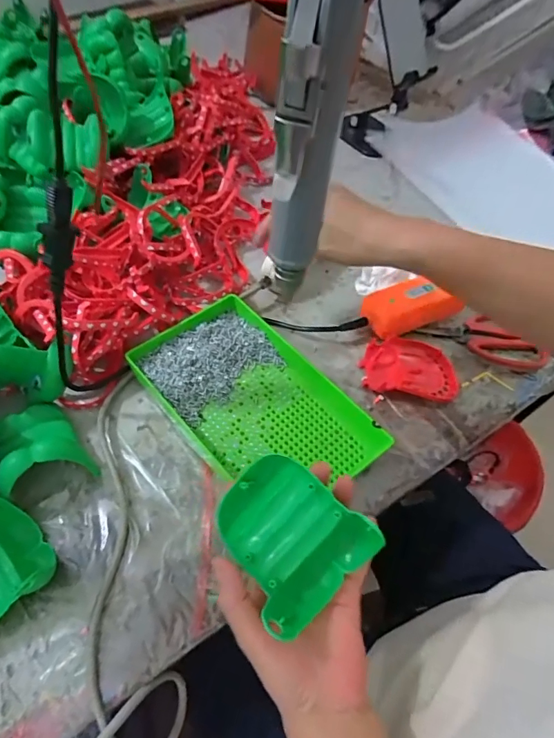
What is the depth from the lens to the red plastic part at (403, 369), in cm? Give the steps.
Edge pixels: (359, 365), (458, 379)
True span across the line of sight ~ 11.1 cm
Span in the image = sqrt((458 - 359)**2 + (379 - 365)**2) = 100 px
Focal length ~ 440 px
Depth = focal length * true span / span in the image = 440 * 11.1 / 100 = 48.8 cm
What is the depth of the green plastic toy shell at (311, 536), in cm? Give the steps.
Edge pixels: (374, 522), (268, 633)
True span across the line of sight ~ 10.6 cm
Span in the image = sqrt((374 - 268)**2 + (633 - 522)**2) = 153 px
Depth = focal length * true span / span in the image = 440 * 10.6 / 153 = 30.5 cm
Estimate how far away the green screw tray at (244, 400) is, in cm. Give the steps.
Edge pixels: (182, 321), (354, 477)
True span across the line of sight ~ 23.9 cm
Span in the image = sqrt((354 - 182)**2 + (477 - 321)**2) = 232 px
Depth = focal length * true span / span in the image = 440 * 23.9 / 232 = 45.3 cm
